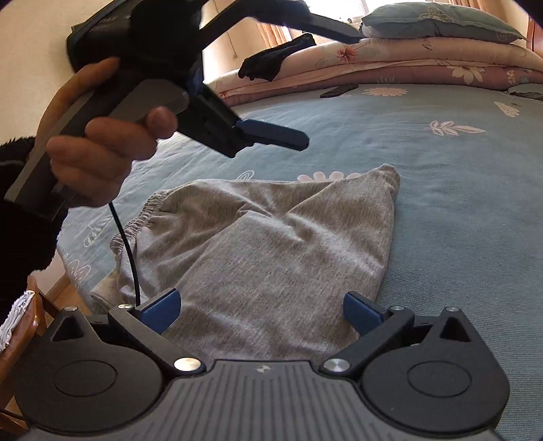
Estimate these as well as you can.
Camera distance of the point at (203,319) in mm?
approx. 167 mm

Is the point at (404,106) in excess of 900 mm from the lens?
no

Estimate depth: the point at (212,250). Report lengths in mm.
approx. 217 mm

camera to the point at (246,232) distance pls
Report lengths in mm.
approx. 218 mm

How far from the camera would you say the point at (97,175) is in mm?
approx. 111 mm

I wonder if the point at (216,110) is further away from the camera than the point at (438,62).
no

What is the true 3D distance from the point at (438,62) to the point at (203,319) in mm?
approx. 1020 mm

